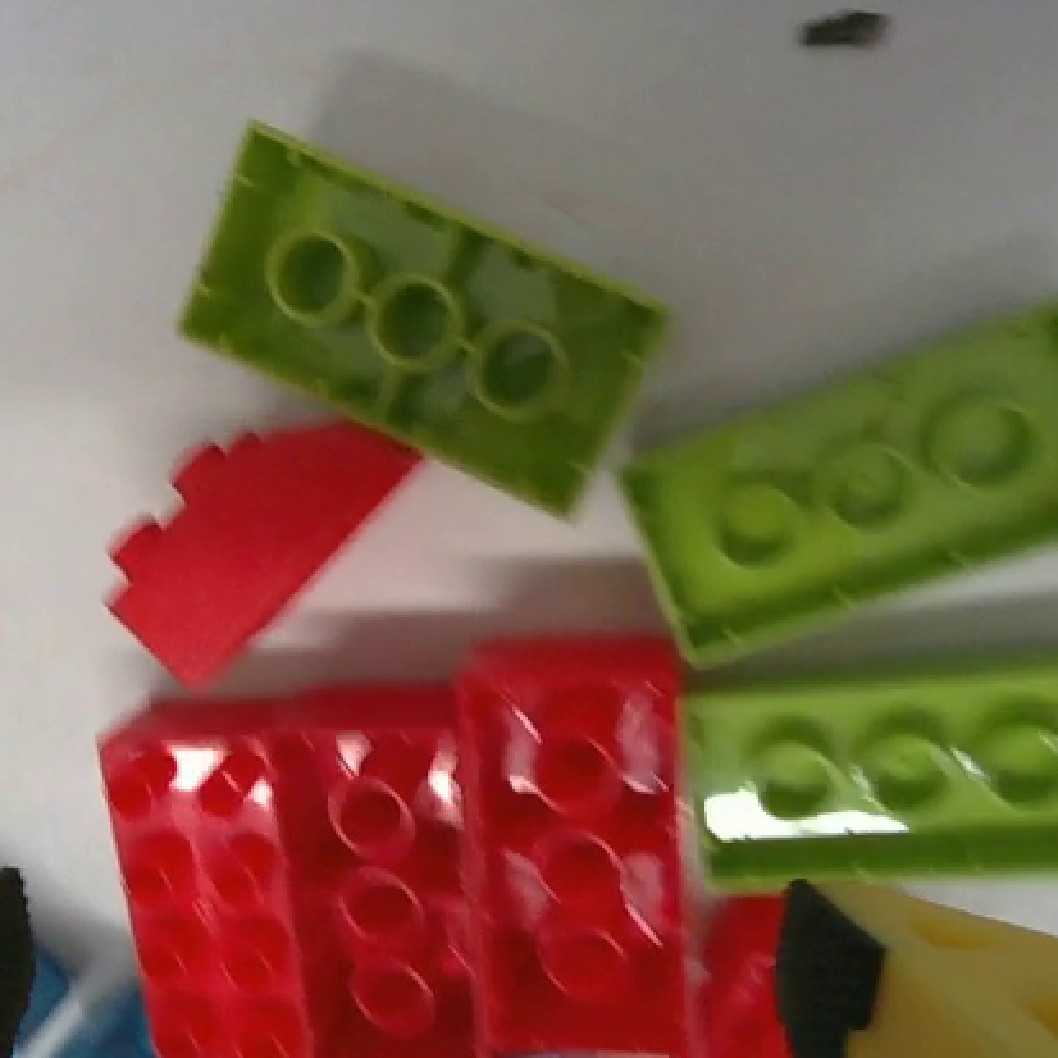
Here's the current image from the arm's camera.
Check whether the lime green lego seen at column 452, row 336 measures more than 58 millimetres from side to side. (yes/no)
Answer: no
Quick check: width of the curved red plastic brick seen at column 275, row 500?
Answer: 24 millimetres
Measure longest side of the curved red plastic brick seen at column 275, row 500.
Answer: 43 millimetres
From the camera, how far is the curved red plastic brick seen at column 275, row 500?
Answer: 140 millimetres
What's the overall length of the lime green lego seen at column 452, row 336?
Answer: 63 millimetres
